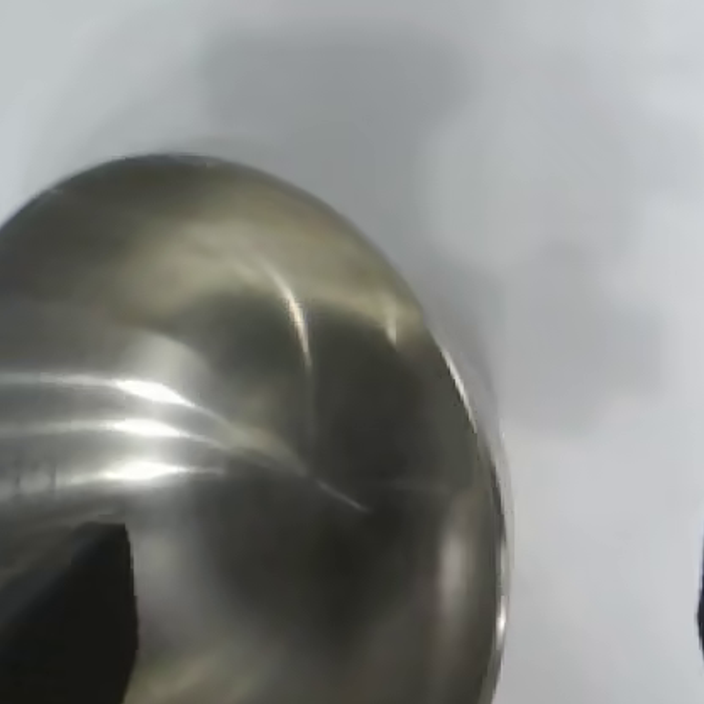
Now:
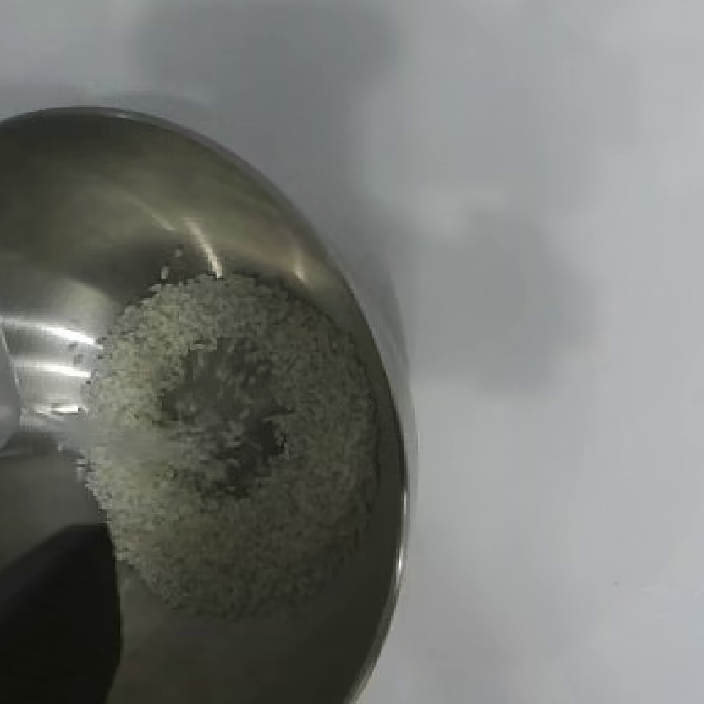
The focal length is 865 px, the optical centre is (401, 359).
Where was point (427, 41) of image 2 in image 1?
[511, 70]
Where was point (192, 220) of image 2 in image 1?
[273, 266]
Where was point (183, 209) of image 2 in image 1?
[265, 254]
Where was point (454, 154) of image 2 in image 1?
[544, 185]
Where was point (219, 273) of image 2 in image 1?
[301, 320]
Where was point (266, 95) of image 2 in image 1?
[345, 136]
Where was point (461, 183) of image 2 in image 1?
[552, 215]
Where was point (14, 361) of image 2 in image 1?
[97, 417]
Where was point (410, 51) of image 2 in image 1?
[493, 81]
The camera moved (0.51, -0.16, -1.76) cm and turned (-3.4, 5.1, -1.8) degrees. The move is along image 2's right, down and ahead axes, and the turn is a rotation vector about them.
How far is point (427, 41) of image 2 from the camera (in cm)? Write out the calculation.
Same point in image 1: (511, 70)
Lens distortion: small
Without the rotation = (511, 70) rotated by (3.4, -5.1, 1.8) degrees = (445, 17)
Parallax in y = 17 - 41 = -24 px
Pixels from centre = 17 - 359 = -342 px
Depth = (focal length × move down - pixels from centre × move ahead) / parallax = (865 × (-0.16) - (-342) × (-1.76)) / (-24) = (-138.4 - 601.92) / (-24) = -740.32 / (-24) = 30.8 cm
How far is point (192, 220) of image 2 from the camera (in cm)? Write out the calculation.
Same point in image 1: (273, 266)
Lens distortion: small
Without the rotation = (273, 266) rotated by (3.4, -5.1, 1.8) degrees = (196, 206)
Parallax in y = 206 - 220 = -14 px
Pixels from centre = 206 - 359 = -153 px
Depth = (focal length × move down - pixels from centre × move ahead) / parallax = (865 × (-0.16) - (-153) × (-1.76)) / (-14) = (-138.4 - 269.28) / (-14) = -407.68 / (-14) = 29.1 cm
